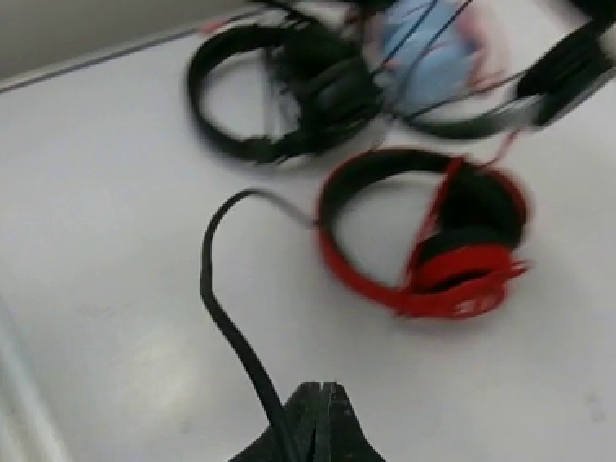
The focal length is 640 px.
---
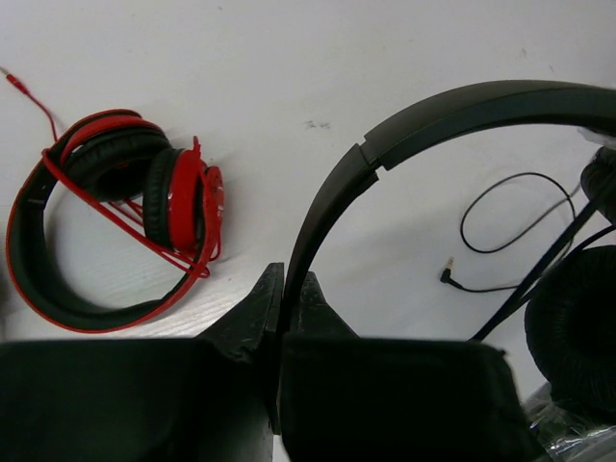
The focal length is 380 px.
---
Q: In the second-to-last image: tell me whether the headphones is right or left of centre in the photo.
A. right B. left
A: A
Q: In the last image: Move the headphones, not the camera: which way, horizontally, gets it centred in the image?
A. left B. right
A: B
